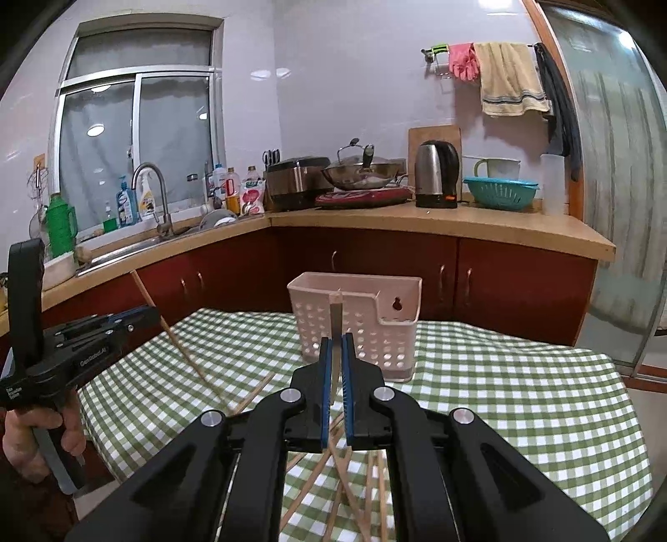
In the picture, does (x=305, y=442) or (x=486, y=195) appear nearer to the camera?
(x=305, y=442)

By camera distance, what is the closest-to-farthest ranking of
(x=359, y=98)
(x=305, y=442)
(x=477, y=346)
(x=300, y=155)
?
(x=305, y=442)
(x=477, y=346)
(x=359, y=98)
(x=300, y=155)

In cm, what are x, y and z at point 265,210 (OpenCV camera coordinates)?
(-36.6, -36.6, 126.4)

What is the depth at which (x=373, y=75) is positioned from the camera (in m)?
1.01

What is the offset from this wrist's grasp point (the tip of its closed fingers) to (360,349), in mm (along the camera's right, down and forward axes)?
(35, 61, 226)

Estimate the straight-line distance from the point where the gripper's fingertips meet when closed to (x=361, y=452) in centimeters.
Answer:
20.5

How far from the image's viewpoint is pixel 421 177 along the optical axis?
77.0 cm

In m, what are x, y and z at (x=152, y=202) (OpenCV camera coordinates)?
(-0.984, -0.421, 1.071)

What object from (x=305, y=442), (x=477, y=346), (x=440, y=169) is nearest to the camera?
(x=305, y=442)

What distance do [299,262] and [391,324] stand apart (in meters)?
0.70

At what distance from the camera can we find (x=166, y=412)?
11.79 inches

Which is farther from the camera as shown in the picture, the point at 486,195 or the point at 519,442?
the point at 486,195

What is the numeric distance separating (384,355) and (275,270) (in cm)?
80.6

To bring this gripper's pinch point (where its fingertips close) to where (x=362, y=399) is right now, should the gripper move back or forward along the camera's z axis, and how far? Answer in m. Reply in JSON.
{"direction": "back", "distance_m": 0.048}

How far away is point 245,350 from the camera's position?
0.47 meters

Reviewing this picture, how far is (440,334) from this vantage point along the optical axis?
46.7cm

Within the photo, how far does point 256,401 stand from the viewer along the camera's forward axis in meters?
0.34

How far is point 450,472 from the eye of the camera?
0.05 metres

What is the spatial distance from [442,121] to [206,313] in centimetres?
120.3

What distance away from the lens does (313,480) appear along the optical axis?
8.39 inches

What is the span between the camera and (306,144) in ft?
4.77

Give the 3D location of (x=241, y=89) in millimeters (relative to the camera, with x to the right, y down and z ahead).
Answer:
(-617, -1258, 1254)

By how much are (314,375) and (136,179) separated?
1.17 metres

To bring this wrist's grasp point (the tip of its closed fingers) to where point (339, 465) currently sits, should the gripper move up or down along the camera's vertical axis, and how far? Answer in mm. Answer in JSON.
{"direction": "down", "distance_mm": 167}

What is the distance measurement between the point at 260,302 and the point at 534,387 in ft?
3.20

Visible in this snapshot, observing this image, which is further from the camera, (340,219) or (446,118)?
(446,118)

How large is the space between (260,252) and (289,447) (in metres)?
0.99
